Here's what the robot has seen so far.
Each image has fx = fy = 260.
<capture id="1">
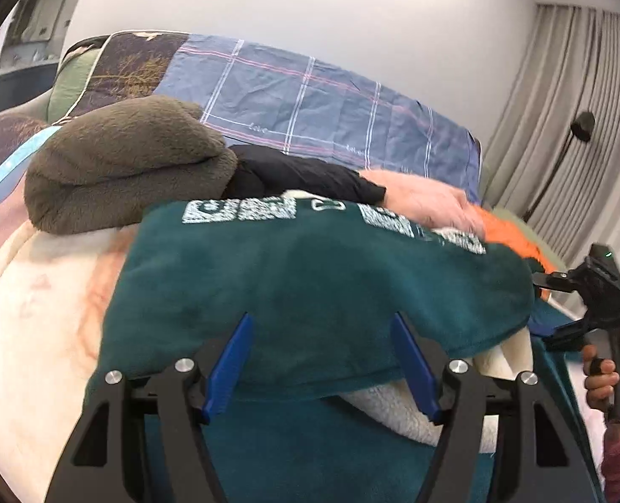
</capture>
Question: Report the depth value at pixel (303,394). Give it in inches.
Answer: Approx. 4 inches.

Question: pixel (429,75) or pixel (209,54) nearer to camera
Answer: Pixel (209,54).

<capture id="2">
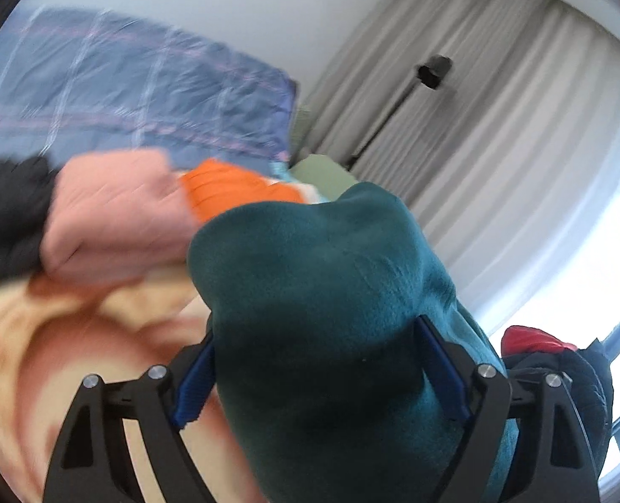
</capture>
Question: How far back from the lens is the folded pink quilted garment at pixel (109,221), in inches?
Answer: Approx. 9 inches.

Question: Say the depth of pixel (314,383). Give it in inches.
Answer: Approx. 4 inches.

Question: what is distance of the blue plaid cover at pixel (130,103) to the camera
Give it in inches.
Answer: Approx. 23 inches.

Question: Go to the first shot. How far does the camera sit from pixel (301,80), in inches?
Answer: Approx. 34 inches.

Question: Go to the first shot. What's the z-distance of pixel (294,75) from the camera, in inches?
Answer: Approx. 33 inches.

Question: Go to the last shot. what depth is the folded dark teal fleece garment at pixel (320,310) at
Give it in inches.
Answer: Approx. 4 inches.

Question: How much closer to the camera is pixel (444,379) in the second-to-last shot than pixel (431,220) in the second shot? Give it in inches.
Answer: 40 inches.

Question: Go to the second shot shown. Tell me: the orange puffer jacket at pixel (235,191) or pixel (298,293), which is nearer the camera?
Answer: Pixel (298,293).

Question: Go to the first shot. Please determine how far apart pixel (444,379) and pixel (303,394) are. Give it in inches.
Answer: Approx. 3 inches.

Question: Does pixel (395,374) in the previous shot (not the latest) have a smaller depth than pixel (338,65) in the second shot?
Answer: Yep.

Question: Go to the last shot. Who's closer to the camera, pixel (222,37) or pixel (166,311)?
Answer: Pixel (166,311).

